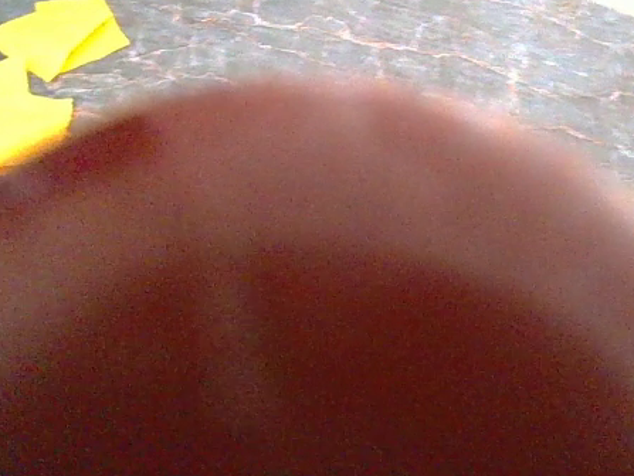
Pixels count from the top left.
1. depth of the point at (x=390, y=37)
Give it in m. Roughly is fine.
Its depth is about 0.35 m.
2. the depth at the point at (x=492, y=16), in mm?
Roughly 369 mm from the viewpoint.
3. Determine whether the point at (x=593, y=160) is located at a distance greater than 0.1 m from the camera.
Yes.
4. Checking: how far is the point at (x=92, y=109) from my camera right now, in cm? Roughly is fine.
Approximately 31 cm.
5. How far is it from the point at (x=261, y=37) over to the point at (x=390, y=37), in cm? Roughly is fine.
Straight line: 8 cm.
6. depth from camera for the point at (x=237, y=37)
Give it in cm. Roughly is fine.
Roughly 34 cm.
